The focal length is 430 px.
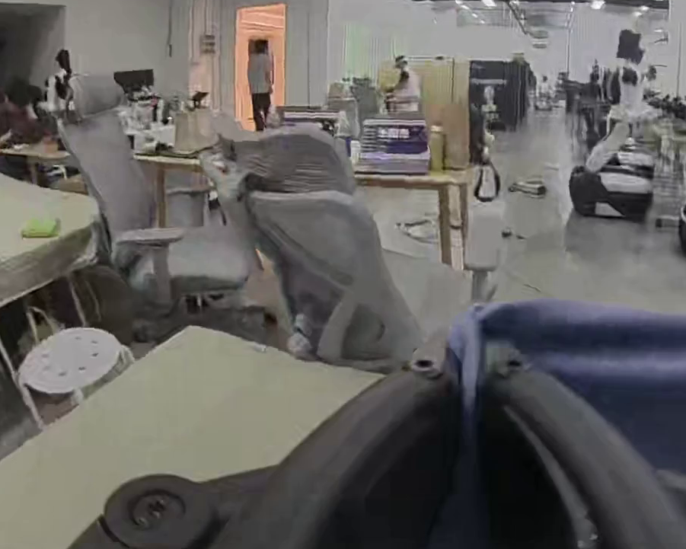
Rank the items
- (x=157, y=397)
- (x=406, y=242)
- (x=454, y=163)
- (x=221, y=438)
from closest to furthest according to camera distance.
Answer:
(x=221, y=438)
(x=157, y=397)
(x=454, y=163)
(x=406, y=242)

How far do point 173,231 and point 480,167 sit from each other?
3.947 feet

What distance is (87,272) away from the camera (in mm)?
1676

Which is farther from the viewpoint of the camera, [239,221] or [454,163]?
[454,163]

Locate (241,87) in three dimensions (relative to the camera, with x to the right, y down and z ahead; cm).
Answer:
(-180.2, -294.1, 670.2)

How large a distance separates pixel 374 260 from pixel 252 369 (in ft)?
1.419

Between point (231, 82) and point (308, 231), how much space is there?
690.2 cm

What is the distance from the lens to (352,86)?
600.4cm

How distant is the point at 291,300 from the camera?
1055 mm

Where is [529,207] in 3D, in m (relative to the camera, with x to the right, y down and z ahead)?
(1.531, -0.520, 3.320)

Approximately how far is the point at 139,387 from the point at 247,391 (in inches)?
10.21

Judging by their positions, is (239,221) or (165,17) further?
(165,17)

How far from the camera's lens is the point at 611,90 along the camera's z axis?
257.7 cm

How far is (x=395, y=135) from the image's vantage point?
176.5 cm

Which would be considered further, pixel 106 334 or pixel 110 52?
pixel 110 52

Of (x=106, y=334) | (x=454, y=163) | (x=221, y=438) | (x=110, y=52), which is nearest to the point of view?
(x=221, y=438)

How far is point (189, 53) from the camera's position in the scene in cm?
641.3

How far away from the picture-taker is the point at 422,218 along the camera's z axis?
127.65 inches

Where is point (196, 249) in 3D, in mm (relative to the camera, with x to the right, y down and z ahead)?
(-578, -74, 1681)

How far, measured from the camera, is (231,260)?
1.620 metres

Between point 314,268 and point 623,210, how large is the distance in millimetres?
2922

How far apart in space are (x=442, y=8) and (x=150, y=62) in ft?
16.917

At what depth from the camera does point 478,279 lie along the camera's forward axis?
1.025 meters
